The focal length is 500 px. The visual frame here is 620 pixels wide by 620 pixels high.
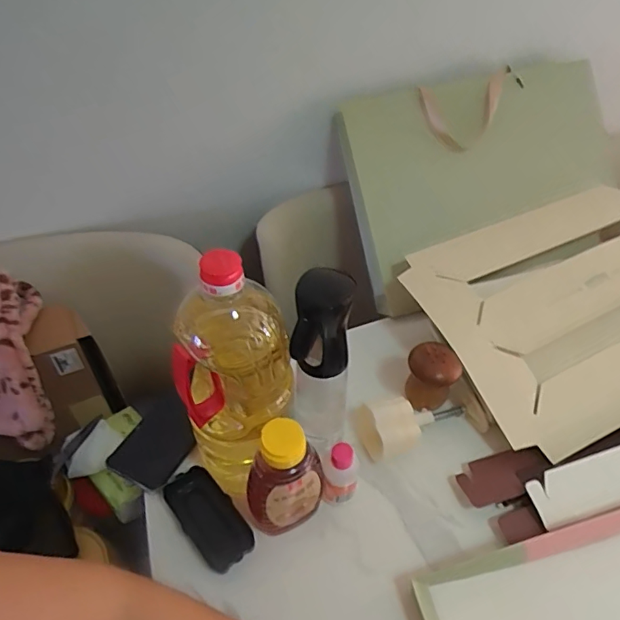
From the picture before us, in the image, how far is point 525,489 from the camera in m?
0.530

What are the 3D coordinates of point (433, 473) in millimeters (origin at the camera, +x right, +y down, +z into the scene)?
(142, 187, 573)

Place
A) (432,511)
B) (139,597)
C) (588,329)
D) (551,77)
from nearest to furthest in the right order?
(139,597), (432,511), (588,329), (551,77)

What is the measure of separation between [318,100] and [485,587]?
688 mm

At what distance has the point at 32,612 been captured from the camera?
1.011 ft

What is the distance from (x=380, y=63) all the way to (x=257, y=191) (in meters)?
0.399

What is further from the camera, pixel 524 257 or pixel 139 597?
pixel 524 257

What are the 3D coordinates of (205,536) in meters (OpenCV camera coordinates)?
(-0.109, 0.236, 0.523)

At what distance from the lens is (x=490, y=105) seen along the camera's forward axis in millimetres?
762

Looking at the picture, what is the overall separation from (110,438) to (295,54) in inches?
22.23

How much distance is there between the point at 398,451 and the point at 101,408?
1.437 ft

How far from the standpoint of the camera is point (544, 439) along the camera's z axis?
560 millimetres

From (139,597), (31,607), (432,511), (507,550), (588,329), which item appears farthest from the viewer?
(588,329)

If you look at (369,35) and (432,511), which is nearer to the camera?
(432,511)

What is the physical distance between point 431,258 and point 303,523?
0.369 metres

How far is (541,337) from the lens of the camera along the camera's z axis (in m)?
0.605

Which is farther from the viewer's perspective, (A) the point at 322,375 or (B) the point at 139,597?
(A) the point at 322,375

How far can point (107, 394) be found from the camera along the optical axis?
729 mm

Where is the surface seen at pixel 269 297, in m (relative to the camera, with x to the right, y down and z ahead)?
(-0.038, -0.011, 0.466)

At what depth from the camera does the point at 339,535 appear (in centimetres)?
53.1

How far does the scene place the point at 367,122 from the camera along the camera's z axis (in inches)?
28.40

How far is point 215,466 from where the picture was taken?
549 millimetres

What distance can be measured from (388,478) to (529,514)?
5.88 inches
